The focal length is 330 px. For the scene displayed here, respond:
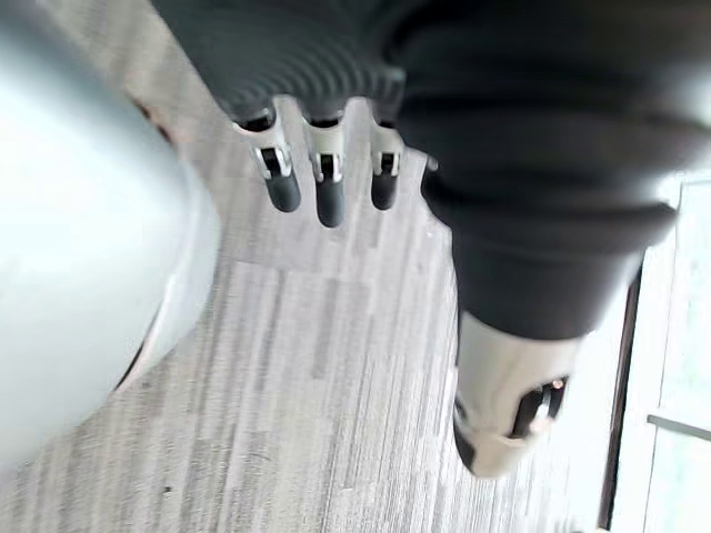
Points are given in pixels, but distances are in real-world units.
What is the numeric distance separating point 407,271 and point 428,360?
25.6 centimetres

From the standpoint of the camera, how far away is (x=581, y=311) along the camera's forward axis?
6.5 cm

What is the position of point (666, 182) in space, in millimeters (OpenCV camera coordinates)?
(49, -15, 55)

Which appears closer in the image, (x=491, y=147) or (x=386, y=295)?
(x=491, y=147)

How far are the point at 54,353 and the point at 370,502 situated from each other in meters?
0.857

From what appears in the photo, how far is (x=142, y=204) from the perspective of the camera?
16.6 centimetres

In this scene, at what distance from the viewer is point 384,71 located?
63mm

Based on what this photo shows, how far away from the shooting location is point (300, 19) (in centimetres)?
6.1

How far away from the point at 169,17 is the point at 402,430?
3.042ft

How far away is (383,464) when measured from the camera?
0.833 meters

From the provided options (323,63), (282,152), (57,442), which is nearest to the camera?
(323,63)

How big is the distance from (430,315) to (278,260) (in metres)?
0.455

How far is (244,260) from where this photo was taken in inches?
24.15

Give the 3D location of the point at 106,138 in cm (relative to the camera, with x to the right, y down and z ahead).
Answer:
(-11.4, -6.0, 14.9)

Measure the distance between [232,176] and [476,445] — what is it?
61.2 centimetres

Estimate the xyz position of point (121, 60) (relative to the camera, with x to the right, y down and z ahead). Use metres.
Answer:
(-0.359, -0.314, 0.496)

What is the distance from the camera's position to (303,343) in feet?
2.265

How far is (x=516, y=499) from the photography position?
120.8cm

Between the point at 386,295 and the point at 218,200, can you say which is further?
the point at 386,295

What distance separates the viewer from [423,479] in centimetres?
91.8

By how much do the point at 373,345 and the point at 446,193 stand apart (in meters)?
0.762

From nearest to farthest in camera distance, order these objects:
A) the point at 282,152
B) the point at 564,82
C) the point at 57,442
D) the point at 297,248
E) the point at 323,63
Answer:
the point at 564,82 < the point at 323,63 < the point at 282,152 < the point at 57,442 < the point at 297,248

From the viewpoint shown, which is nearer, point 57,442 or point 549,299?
point 549,299
